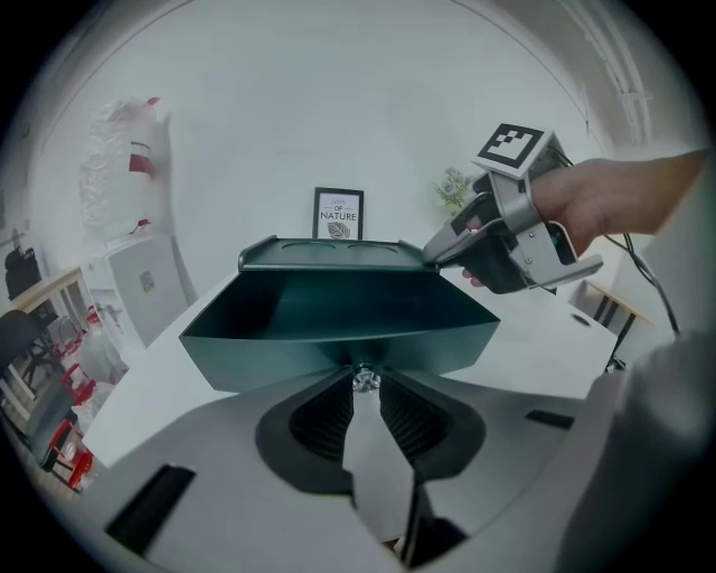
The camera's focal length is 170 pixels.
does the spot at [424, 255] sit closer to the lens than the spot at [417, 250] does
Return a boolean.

true

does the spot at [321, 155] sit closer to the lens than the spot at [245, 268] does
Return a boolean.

false

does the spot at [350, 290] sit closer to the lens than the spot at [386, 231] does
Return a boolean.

true

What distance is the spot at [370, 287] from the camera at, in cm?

20.3 centimeters

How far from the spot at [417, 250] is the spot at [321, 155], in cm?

43.8 centimeters

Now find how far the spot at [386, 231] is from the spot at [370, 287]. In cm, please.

41.0 centimeters

